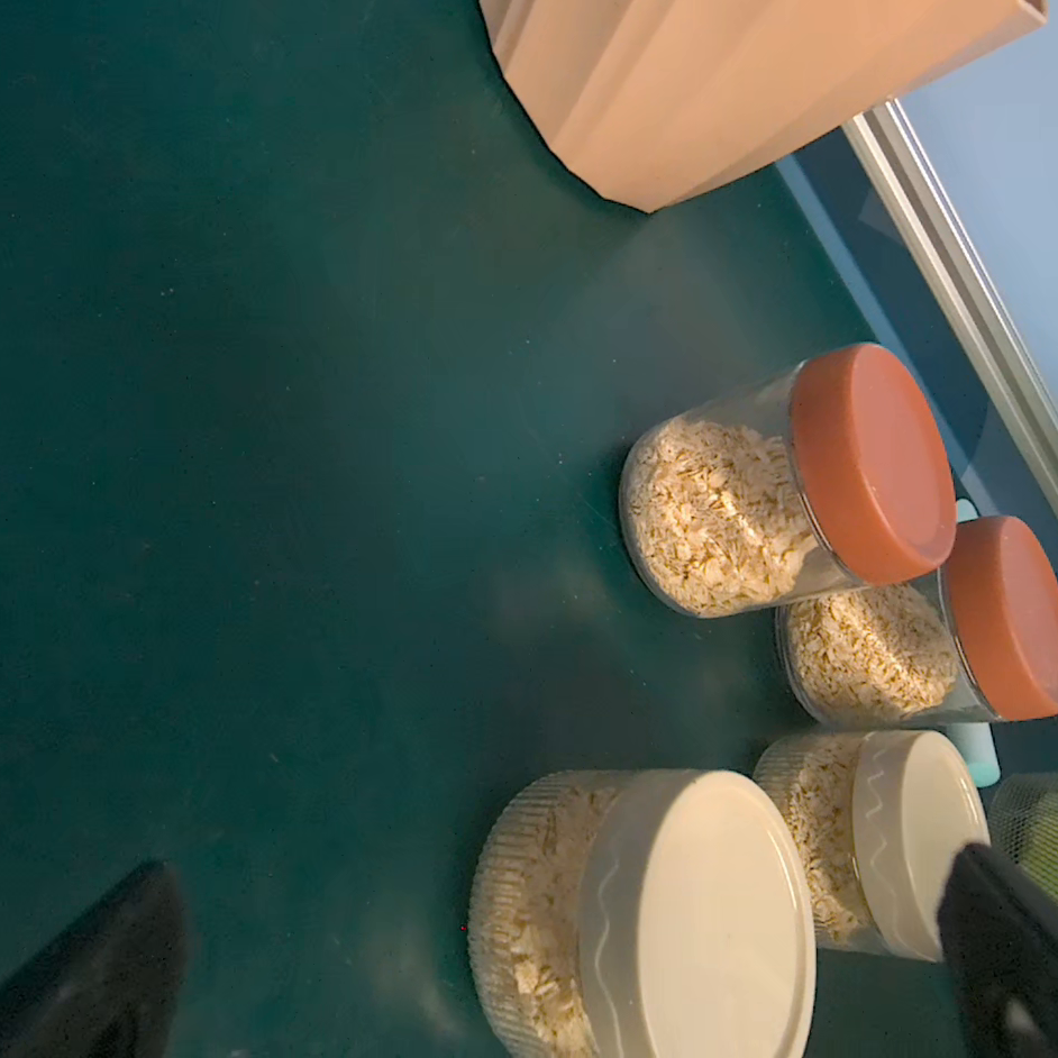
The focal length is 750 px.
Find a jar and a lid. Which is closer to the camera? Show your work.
Jar: pixel (787, 493), depth ≈ 25.7 cm
Lid: pixel (698, 910), depth ≈ 18.3 cm
Depths: 18.3 < 25.7
Answer: lid
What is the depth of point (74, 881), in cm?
16.6
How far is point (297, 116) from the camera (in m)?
0.26
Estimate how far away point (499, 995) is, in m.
0.21
